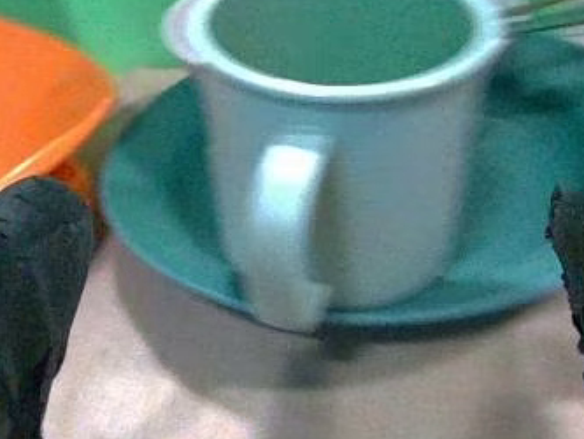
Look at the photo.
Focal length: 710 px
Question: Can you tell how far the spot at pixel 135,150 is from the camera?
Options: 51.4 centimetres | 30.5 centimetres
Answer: 30.5 centimetres

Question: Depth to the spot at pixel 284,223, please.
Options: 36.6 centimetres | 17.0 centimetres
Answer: 17.0 centimetres

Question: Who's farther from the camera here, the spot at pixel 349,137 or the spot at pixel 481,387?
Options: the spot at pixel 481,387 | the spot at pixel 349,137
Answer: the spot at pixel 481,387

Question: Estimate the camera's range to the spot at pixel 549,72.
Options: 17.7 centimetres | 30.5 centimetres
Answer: 30.5 centimetres

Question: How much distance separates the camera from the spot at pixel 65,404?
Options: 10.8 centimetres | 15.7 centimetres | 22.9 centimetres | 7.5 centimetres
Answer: 22.9 centimetres

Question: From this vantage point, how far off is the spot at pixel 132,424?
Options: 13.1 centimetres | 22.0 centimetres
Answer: 22.0 centimetres

